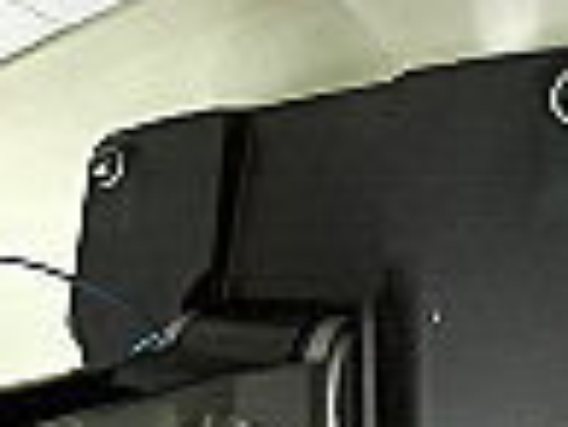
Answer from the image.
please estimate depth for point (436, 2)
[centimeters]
roughly 76.7 centimeters
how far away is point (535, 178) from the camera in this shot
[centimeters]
roughly 42.3 centimeters
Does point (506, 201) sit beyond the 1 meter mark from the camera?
no
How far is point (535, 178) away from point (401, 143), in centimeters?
roughly 11.7 centimeters
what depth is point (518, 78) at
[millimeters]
roughly 440 millimeters
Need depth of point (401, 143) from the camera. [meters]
roughly 0.478 meters
